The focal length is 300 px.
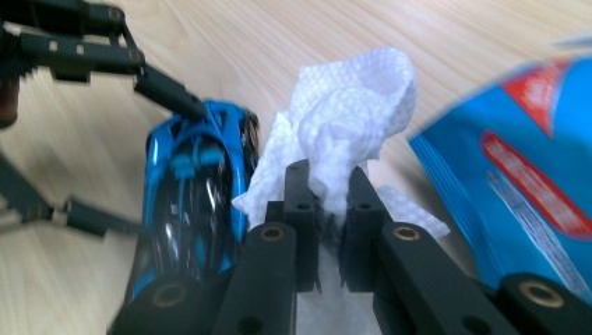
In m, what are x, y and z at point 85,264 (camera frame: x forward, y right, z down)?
(0.188, -0.131, 0.061)

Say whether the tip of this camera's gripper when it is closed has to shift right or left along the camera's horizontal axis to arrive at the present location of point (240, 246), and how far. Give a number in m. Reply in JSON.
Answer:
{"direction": "left", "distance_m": 0.036}

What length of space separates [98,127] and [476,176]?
25.5cm

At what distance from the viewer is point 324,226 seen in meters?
0.077

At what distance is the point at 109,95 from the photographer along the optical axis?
0.244 metres

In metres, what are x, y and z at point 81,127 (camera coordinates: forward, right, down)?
(0.235, -0.167, -0.031)

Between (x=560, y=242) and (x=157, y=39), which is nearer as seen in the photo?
(x=560, y=242)

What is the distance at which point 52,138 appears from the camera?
23.5cm

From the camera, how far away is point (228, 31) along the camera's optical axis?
0.252 metres

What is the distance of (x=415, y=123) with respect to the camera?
0.191m

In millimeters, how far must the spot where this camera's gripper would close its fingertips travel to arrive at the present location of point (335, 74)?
43

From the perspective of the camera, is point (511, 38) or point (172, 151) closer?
point (172, 151)

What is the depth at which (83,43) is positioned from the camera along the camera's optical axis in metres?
0.144

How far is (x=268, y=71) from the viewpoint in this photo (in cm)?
22.7

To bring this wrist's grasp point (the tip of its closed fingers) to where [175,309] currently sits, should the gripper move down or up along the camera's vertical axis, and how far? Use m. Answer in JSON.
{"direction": "down", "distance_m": 0.016}

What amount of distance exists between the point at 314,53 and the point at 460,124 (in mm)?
128

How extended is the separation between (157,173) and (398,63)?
5.67 inches

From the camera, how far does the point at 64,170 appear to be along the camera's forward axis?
8.69 inches

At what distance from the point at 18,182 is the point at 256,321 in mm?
143

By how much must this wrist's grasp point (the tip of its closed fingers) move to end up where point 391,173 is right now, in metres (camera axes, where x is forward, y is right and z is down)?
(0.068, 0.048, -0.003)

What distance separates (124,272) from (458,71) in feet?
0.812

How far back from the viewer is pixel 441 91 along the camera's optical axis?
7.74 inches

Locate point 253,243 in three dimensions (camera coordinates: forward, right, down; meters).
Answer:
(0.061, -0.008, 0.015)

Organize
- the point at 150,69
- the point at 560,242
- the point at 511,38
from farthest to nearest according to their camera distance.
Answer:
the point at 511,38 → the point at 150,69 → the point at 560,242

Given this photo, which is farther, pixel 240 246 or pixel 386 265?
pixel 240 246

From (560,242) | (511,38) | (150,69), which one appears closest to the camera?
(560,242)
